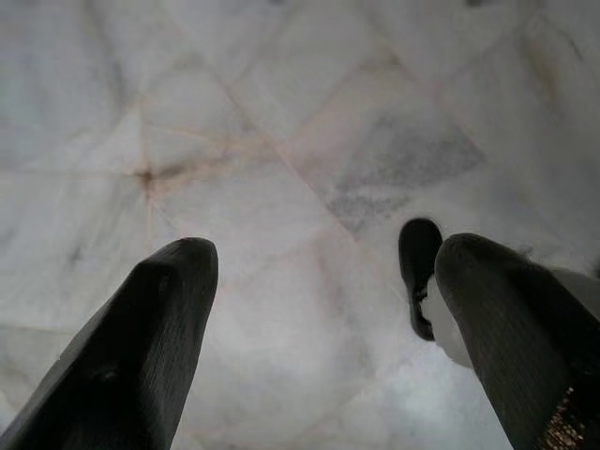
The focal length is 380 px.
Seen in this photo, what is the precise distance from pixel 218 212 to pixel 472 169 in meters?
0.450

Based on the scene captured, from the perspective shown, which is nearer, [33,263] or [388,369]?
[388,369]

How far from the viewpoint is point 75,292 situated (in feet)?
2.517

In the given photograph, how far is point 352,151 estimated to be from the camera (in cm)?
66.2

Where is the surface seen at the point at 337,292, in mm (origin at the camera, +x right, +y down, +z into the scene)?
(63, 120, 668)

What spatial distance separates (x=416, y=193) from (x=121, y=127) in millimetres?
585

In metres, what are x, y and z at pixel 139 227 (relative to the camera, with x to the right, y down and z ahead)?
(-0.316, 0.005, 0.734)

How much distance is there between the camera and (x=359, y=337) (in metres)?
0.662

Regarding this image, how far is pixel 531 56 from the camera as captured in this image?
62.1 cm

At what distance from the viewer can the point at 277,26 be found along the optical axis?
685mm

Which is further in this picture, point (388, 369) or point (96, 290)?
point (96, 290)

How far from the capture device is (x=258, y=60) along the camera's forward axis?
69.0 centimetres

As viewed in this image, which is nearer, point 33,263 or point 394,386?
point 394,386

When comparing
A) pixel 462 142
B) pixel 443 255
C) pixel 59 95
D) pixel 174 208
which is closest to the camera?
pixel 443 255

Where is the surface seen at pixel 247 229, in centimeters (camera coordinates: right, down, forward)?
(-10.1, 0.8, 69.4)

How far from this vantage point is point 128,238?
0.739m

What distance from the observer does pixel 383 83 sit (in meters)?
0.654

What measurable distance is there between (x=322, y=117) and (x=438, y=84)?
20.3cm

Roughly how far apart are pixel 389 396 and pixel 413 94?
0.523 metres

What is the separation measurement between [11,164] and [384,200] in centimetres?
81.6

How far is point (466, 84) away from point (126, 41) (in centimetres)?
66.8

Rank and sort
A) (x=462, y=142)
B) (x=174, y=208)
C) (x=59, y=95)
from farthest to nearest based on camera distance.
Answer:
(x=59, y=95) → (x=174, y=208) → (x=462, y=142)

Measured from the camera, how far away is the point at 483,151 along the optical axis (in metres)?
0.628
